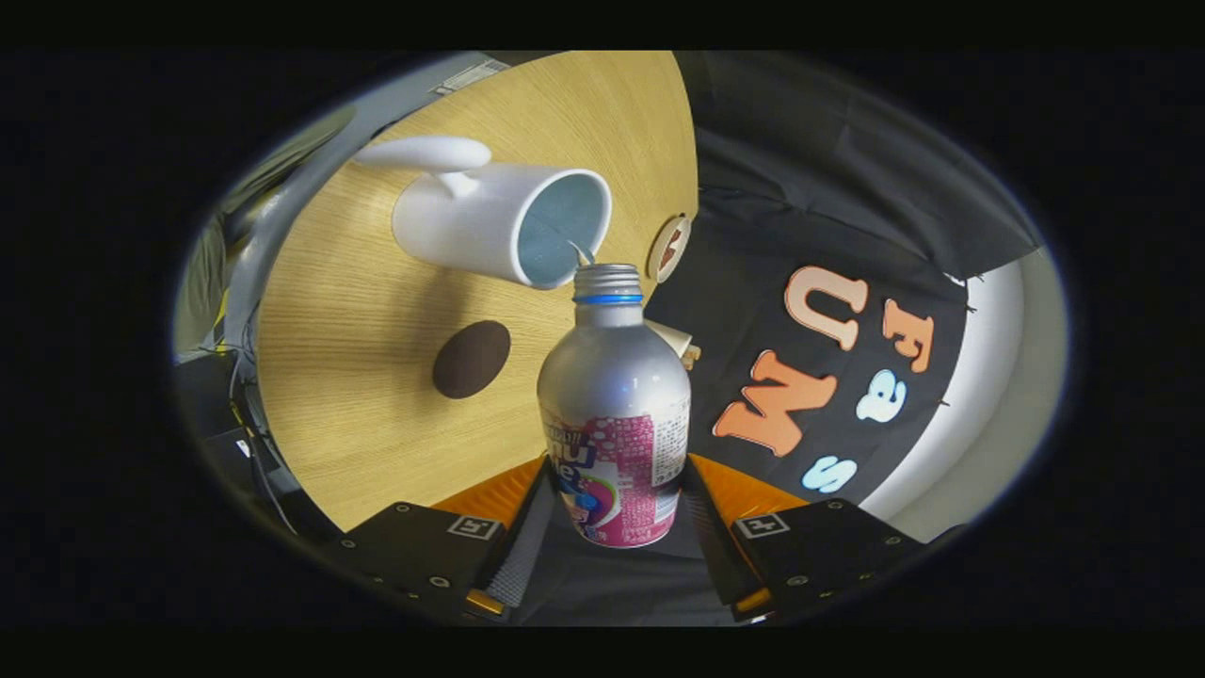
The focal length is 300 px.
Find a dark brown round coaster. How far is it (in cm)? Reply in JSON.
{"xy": [471, 359], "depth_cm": 26.0}
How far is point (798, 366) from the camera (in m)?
0.787
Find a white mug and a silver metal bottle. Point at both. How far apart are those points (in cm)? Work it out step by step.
White mug: at (499, 221), depth ≈ 11.8 cm
Silver metal bottle: at (617, 405), depth ≈ 10.7 cm
Offset across the image ≈ 10.2 cm
Depth offset = 11.8 − 10.7 = 1.1 cm
Straight-line distance = √(offset across the image² + depth offset²) = √(10.2² + 1.1²) = 10.3 cm
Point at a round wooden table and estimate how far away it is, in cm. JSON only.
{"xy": [377, 395], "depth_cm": 16.6}
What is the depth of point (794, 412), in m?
0.780
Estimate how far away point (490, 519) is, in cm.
7.6
